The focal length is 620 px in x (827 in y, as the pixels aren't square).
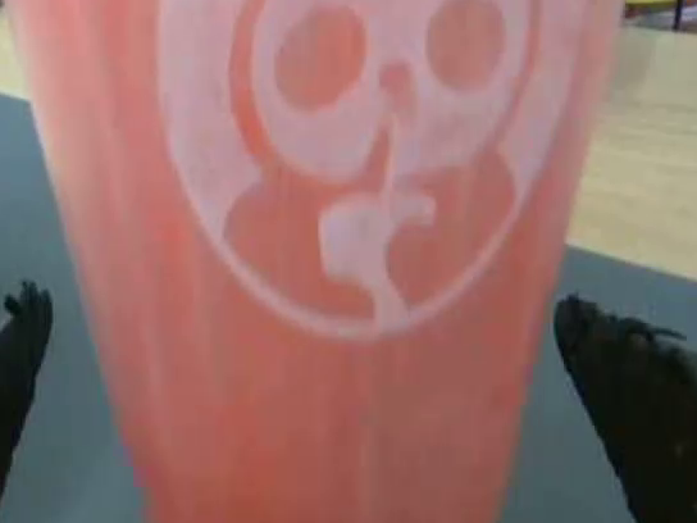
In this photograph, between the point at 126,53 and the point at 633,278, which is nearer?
the point at 126,53

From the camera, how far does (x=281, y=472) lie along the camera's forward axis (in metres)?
0.068

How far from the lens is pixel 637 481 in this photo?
0.108 meters

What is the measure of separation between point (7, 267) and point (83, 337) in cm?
6.0

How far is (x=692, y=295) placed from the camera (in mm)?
248

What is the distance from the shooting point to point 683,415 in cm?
9.9

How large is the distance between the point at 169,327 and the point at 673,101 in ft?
1.245

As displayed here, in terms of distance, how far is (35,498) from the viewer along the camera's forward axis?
0.539 ft

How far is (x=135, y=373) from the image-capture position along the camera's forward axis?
0.067m

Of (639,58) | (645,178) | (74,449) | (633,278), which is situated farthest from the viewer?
(639,58)

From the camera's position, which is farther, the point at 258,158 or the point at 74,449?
the point at 74,449

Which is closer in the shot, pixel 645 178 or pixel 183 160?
pixel 183 160

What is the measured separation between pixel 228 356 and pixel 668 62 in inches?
16.86

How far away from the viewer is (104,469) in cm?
17.2

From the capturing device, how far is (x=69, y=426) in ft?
0.599

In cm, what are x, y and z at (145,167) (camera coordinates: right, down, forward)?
(-1.7, -0.6, 5.2)

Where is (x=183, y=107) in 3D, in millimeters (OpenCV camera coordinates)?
(-13, -9, 48)

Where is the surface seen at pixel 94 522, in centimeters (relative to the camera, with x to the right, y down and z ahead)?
(-7.0, 5.4, 16.1)

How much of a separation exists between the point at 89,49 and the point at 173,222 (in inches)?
0.50

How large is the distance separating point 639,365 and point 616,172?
0.753ft

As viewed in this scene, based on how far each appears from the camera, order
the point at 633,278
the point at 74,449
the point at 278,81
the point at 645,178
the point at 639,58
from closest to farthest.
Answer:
the point at 278,81 < the point at 74,449 < the point at 633,278 < the point at 645,178 < the point at 639,58

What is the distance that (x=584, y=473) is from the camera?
0.182 m
